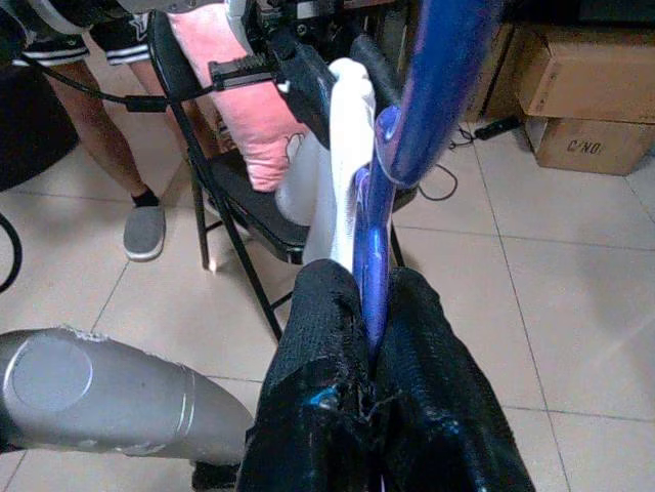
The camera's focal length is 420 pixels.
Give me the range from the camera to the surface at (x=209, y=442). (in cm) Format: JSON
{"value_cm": 44.1}
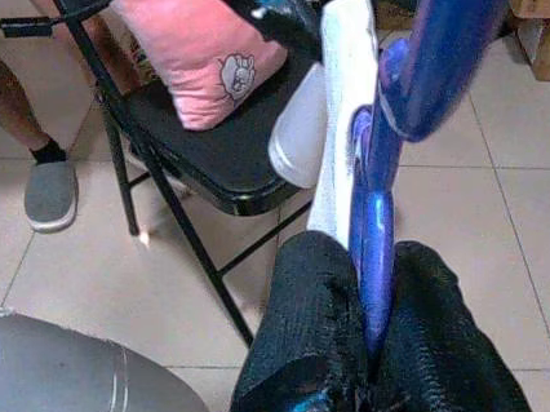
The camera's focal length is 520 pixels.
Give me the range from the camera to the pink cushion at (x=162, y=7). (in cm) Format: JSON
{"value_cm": 75.2}
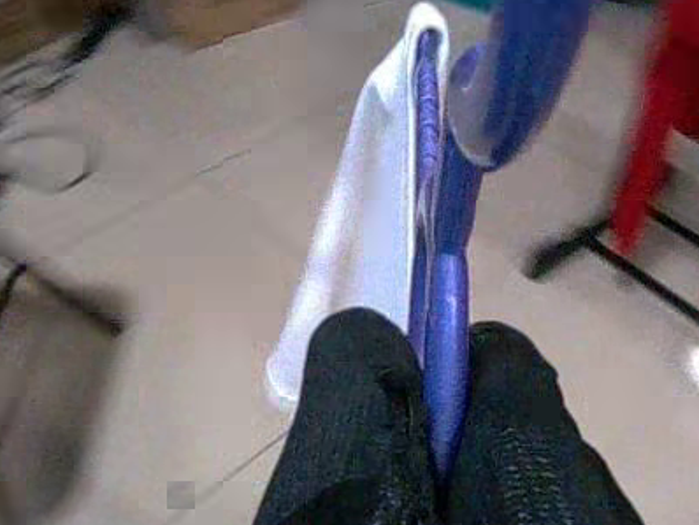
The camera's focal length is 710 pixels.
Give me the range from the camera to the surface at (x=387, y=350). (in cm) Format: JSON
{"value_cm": 7.8}
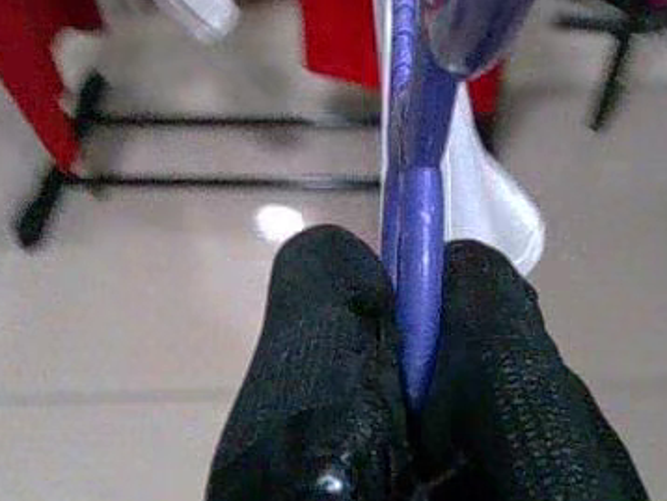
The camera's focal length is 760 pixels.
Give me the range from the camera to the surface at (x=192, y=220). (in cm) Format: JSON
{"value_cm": 104.7}
